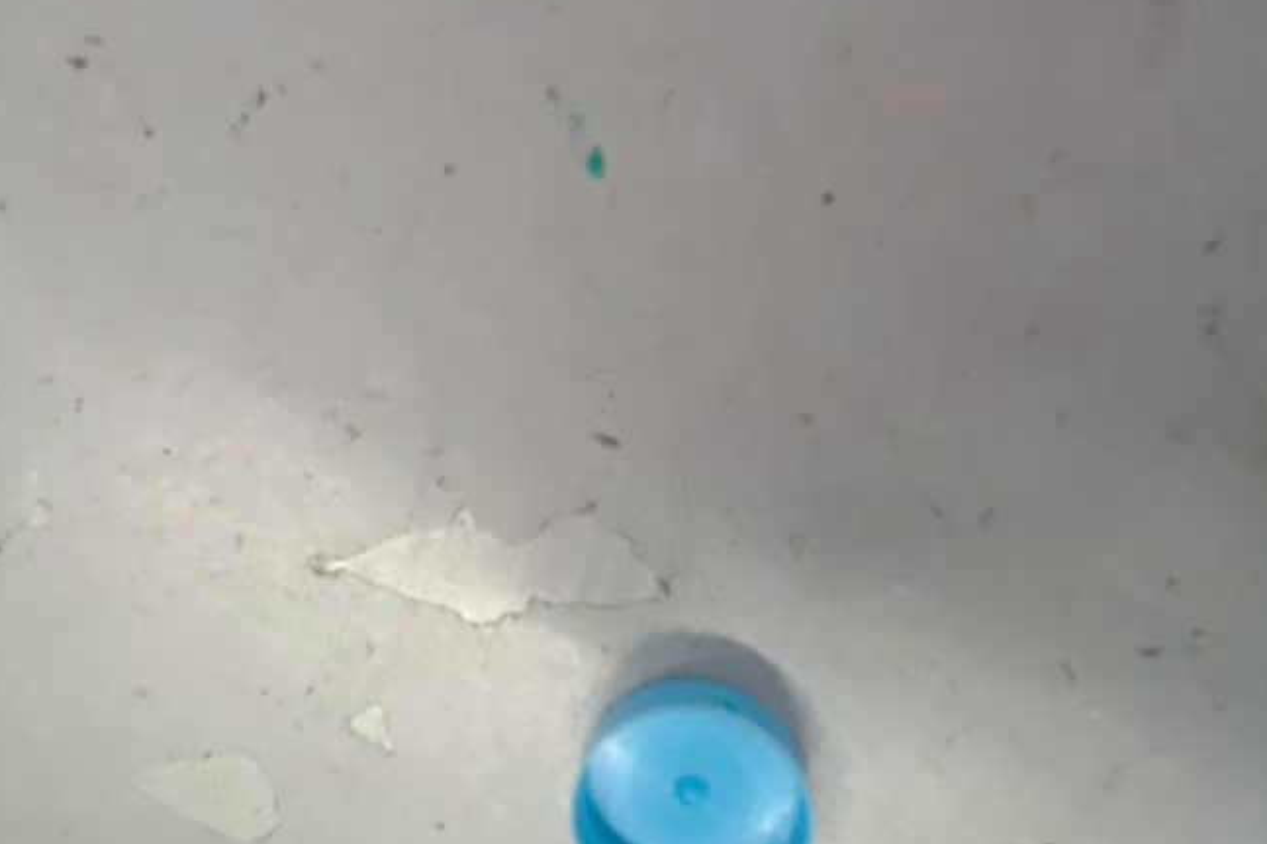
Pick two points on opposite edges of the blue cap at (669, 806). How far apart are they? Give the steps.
True size ≈ 2.6 cm
Endpoints: (576, 806), (807, 806)
Size in the image = 807 - 576 = 231 px
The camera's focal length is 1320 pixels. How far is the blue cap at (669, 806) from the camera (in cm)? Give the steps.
Distance = focal length * true size / size in the image = 1320 * 2.6 / 231 = 14.9 cm
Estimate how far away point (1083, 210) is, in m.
0.130
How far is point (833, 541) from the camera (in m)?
0.143
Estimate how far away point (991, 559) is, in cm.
14.0
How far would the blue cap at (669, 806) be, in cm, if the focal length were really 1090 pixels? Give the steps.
Distance = focal length * true size / size in the image = 1090 * 2.6 / 231 = 12.3 cm
